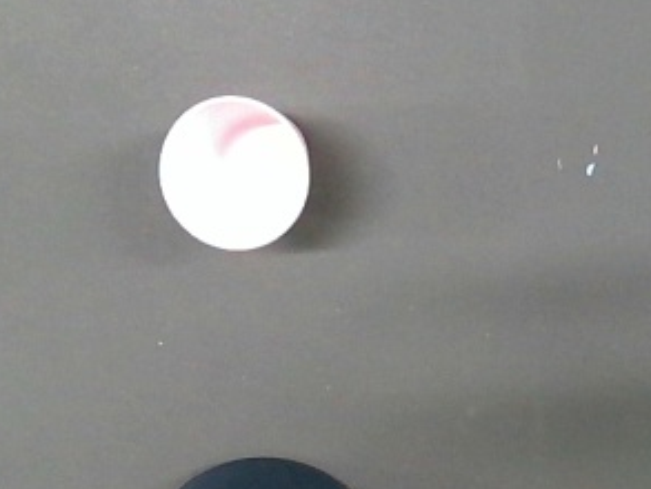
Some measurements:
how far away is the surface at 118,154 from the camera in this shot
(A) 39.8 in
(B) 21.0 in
(B)

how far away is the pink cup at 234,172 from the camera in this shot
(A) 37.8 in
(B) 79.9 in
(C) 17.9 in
(C)

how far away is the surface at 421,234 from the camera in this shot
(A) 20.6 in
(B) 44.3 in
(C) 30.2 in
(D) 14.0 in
(A)

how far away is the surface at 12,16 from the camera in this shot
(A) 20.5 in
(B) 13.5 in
(A)

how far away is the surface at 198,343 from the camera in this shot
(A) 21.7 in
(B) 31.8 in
(A)

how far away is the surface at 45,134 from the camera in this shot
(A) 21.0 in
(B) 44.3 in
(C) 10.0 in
(A)

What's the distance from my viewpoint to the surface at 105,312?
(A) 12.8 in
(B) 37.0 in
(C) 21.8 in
(C)

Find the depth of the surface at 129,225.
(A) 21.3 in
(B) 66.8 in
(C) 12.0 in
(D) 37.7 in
(A)

